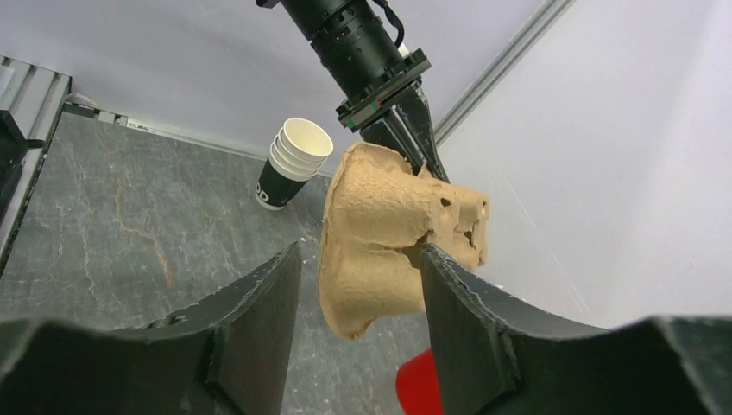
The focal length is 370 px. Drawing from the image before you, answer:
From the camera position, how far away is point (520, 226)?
28.39 inches

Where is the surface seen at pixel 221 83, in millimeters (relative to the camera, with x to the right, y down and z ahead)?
(-265, -232, 690)

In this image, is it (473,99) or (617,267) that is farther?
(473,99)

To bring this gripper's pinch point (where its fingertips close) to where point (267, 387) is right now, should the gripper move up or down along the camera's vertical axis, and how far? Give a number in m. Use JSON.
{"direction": "down", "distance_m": 0.029}

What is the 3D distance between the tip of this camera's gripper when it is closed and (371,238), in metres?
0.032

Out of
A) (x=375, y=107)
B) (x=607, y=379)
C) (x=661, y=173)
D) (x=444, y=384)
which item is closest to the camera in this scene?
(x=607, y=379)

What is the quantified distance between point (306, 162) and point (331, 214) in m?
0.424

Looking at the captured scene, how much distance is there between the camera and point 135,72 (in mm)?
636

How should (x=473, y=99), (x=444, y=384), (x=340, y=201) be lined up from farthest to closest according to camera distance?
(x=473, y=99) → (x=340, y=201) → (x=444, y=384)

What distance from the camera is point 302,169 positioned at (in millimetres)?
603

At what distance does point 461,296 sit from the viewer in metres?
0.090

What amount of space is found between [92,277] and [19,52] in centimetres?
40.4

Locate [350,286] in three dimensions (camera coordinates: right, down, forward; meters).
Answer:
(-0.007, 0.037, 0.179)

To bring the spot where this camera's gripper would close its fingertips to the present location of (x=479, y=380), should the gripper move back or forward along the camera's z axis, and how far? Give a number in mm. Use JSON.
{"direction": "back", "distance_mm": 77}

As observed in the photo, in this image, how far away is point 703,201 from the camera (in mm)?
512

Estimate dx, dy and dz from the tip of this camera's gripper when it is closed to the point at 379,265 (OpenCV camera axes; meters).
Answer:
(0.009, 0.011, 0.033)

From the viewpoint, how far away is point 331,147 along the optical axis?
0.618 meters

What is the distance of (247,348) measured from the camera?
78mm

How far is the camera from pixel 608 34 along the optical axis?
25.68 inches

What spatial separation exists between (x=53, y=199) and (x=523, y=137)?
2.566 feet

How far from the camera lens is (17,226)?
44.0 centimetres

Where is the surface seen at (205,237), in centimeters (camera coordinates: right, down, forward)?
(-24.2, 4.3, 56.9)

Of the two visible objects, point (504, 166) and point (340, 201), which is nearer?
point (340, 201)

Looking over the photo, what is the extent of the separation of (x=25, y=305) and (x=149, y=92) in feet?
1.372

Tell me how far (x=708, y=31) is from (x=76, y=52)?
0.965 metres

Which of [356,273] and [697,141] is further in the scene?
[697,141]

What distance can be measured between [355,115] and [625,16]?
2.071 ft
